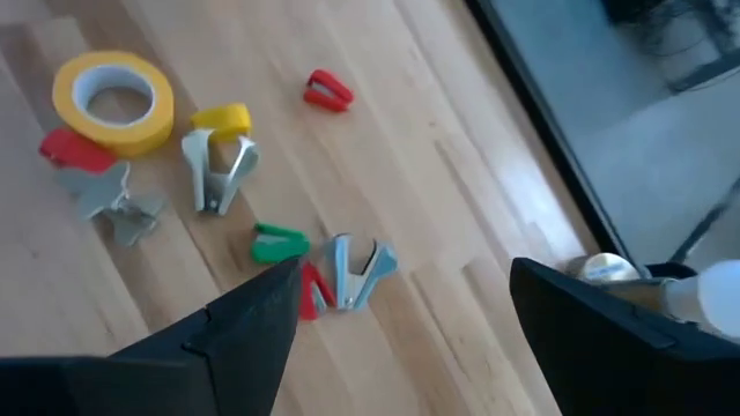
1. Compare the depth of the spot at pixel (553, 21) and the yellow-orange tape roll at (113, 101). Which is farther?
the spot at pixel (553, 21)
2. Find the distance between the spot at pixel (709, 21) and the camera.
2.34m
3. What's the distance from my viewpoint to the spot at pixel (685, 125)?
2.47m
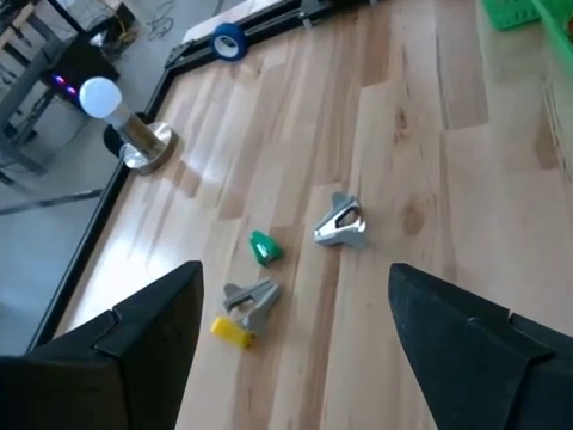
4. Compare the depth of the spot at pixel (500, 363) and the yellow grip at (232, 332). Which is farther?
the yellow grip at (232, 332)
5. Find the distance between the spot at pixel (151, 31) and the camera.
3.85m
6. What's the distance from my viewpoint to the spot at pixel (420, 192)?
0.37m
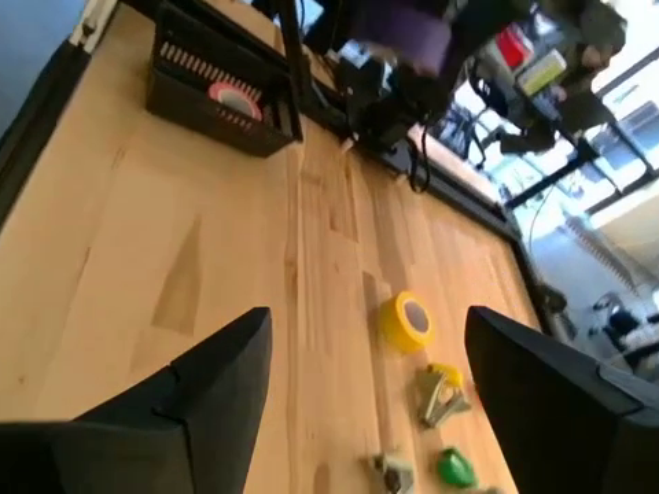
7. Compare the depth of the spot at pixel (54, 266) and the spot at pixel (634, 58). Which is farther?
the spot at pixel (634, 58)
8. Find the distance between the spot at pixel (161, 334) and the camera.
0.31m
9. What's the distance from my viewpoint to the spot at pixel (503, 367)?
0.09m
